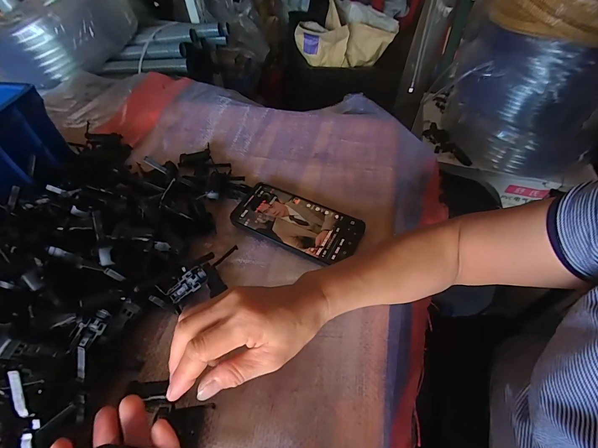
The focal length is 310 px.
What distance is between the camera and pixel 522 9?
2.036 ft

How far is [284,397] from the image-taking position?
0.285 metres

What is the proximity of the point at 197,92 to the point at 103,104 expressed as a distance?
0.187 metres

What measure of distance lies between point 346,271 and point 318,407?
0.405 feet

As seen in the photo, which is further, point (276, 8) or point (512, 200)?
point (276, 8)

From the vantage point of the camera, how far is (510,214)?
29.7 cm

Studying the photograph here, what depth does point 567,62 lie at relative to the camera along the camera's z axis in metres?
0.625

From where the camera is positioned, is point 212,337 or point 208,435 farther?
point 208,435

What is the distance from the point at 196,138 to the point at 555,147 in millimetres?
807

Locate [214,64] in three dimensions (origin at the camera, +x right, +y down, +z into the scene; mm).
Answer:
(-274, -517, 1002)

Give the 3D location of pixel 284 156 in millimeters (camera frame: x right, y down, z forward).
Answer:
(-23, -109, 499)

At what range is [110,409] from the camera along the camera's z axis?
0.238m

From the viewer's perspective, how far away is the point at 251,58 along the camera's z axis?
1132mm

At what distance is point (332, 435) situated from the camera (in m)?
0.264

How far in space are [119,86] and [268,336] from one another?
2.222ft

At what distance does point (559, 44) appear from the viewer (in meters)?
0.609

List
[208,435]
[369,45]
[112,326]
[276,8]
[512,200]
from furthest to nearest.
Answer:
[276,8]
[369,45]
[512,200]
[112,326]
[208,435]

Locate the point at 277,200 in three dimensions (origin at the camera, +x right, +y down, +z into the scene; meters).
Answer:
(-0.029, -0.032, 0.421)

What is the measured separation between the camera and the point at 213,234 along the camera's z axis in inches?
15.81

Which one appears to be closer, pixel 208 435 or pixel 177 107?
pixel 208 435

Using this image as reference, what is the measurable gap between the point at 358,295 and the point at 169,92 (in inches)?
23.19

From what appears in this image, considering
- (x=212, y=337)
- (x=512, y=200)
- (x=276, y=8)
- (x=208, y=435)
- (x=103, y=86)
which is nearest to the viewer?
(x=212, y=337)

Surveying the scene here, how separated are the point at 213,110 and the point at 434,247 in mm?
472
